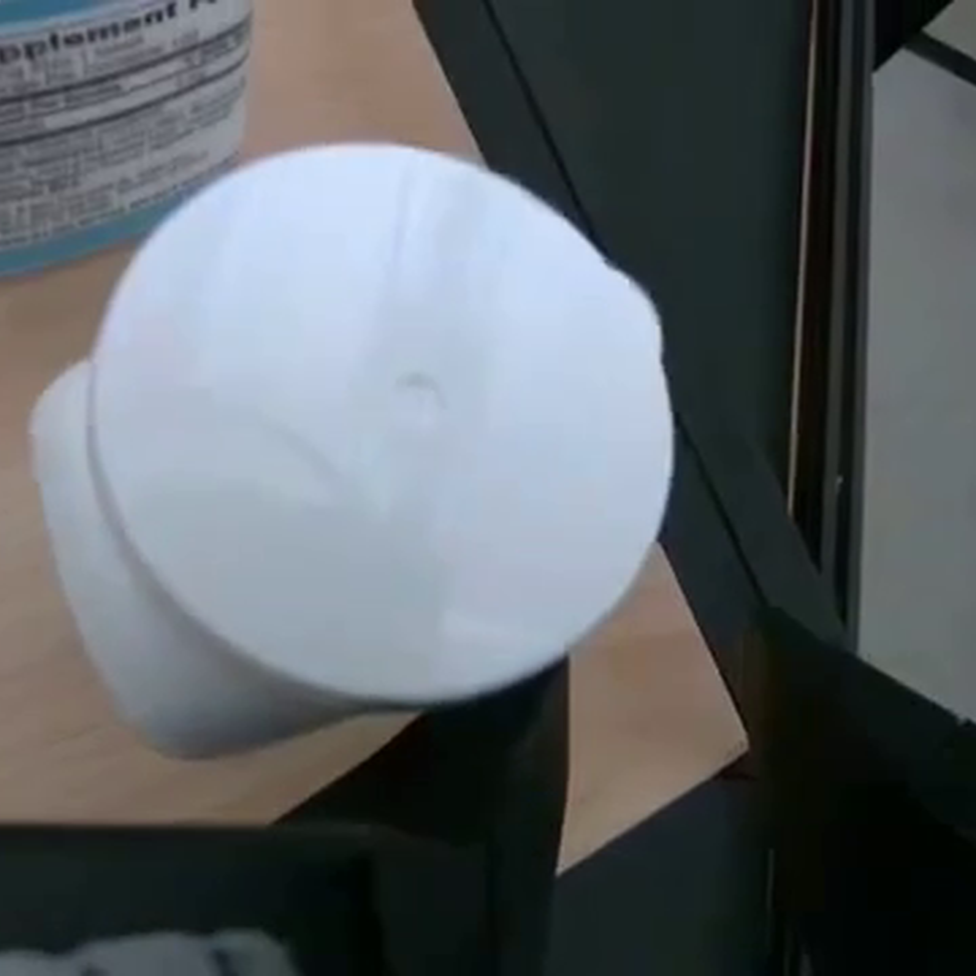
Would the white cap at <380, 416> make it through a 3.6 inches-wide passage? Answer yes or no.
Yes
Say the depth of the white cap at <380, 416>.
Around 6.2 centimetres
